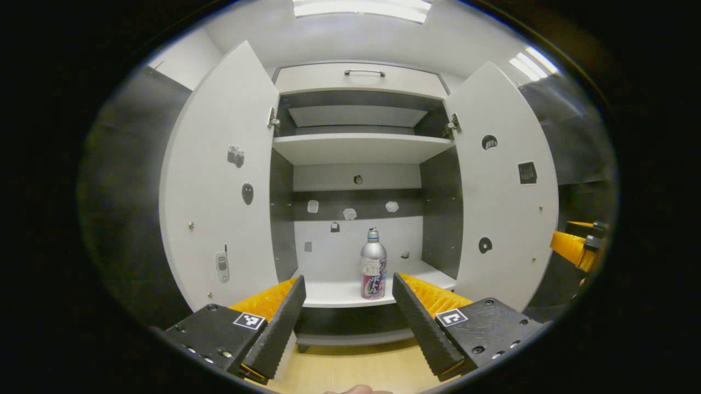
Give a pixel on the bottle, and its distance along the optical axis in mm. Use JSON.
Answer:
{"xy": [373, 264], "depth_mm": 352}

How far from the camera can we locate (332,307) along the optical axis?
13.27 inches

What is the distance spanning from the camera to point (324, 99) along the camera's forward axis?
40.1 cm

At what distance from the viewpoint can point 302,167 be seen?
23.99 inches

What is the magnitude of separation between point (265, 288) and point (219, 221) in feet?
0.614

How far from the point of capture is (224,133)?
0.566 ft

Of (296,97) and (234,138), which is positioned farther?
(296,97)

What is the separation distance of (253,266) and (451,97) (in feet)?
2.077

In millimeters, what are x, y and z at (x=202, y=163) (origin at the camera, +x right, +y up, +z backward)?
(-163, 46, -140)

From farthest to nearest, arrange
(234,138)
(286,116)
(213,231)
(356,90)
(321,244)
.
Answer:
(321,244) → (286,116) → (356,90) → (234,138) → (213,231)

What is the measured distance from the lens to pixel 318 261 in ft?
1.953

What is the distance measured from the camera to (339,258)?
1.973 feet

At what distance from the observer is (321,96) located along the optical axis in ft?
1.263

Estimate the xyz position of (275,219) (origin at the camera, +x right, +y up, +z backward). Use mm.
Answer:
(-187, -53, -409)

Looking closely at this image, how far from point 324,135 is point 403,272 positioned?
524 mm

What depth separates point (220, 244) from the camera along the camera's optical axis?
0.170 meters

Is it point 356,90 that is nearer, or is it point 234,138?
point 234,138

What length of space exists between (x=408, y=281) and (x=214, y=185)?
0.238 m
